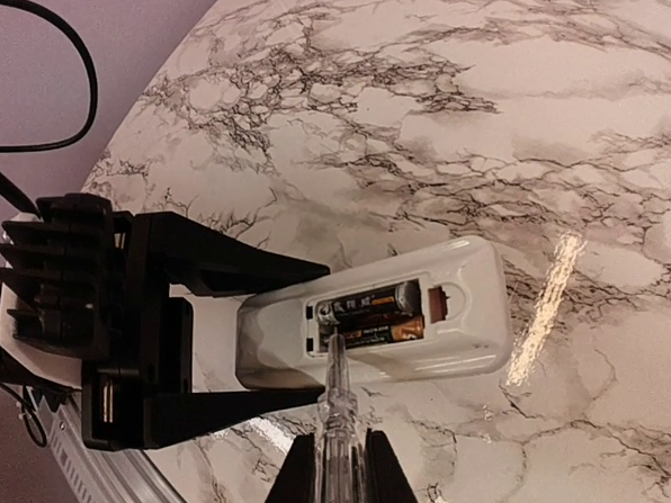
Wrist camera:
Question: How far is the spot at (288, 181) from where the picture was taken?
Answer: Maybe 32.3 cm.

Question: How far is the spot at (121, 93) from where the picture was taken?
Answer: Maybe 57.1 cm.

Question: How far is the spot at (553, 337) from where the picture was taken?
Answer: Maybe 19.5 cm.

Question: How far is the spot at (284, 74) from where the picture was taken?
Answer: Maybe 38.8 cm.

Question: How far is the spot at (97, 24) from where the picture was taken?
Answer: Maybe 48.7 cm.

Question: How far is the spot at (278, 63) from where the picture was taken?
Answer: Maybe 40.2 cm.

